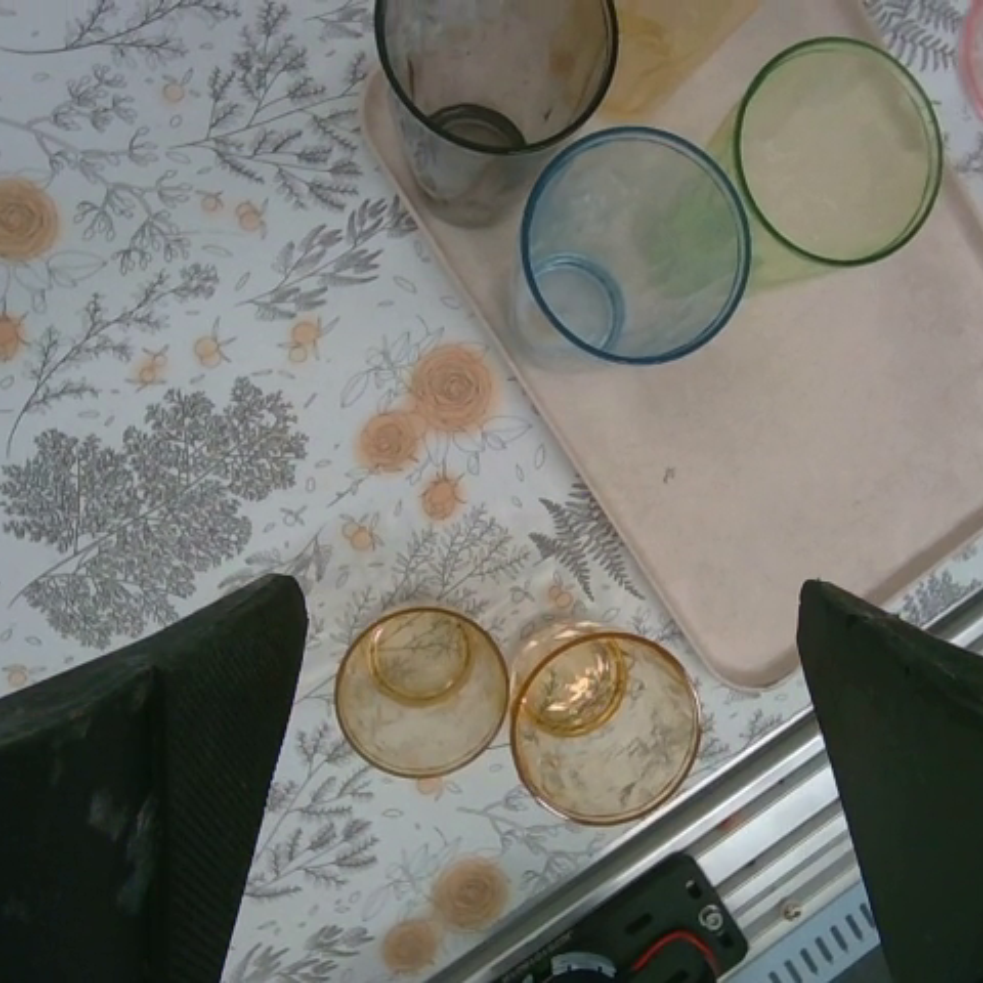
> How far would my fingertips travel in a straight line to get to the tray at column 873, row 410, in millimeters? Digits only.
358
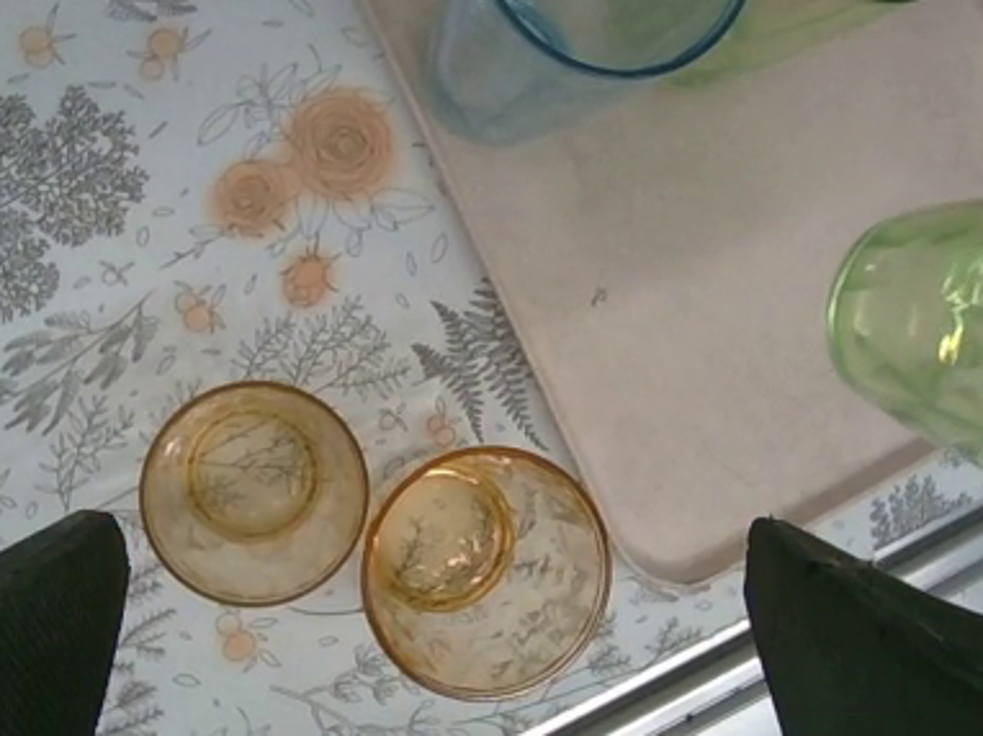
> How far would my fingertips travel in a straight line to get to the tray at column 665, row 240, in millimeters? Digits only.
309
